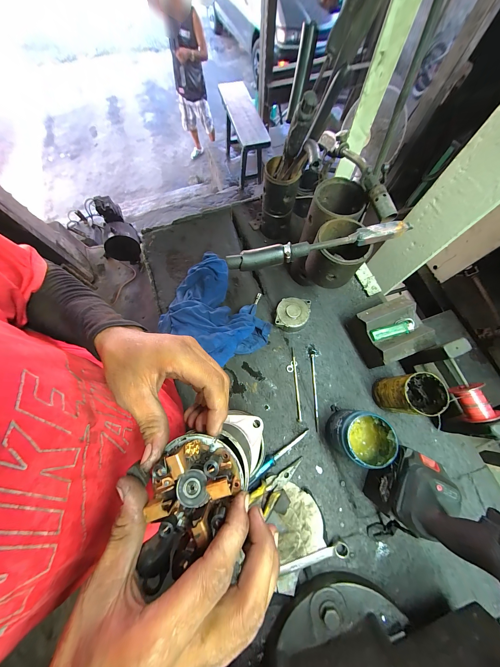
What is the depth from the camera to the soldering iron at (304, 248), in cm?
32.8
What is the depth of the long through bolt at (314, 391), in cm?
48.6
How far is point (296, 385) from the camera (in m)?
0.488
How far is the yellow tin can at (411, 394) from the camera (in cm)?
42.8
